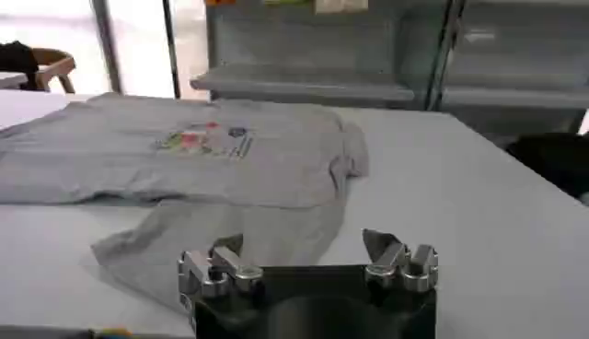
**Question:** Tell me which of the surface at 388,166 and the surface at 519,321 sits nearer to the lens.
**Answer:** the surface at 519,321

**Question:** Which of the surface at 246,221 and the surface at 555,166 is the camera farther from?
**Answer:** the surface at 555,166

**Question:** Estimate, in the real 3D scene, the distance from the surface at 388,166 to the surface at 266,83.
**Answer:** 3.0 ft

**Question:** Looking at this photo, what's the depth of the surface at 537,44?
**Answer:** 4.8 ft

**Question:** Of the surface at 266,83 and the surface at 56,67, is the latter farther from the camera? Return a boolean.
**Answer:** true

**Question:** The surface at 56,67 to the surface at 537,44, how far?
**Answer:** 7.6 ft

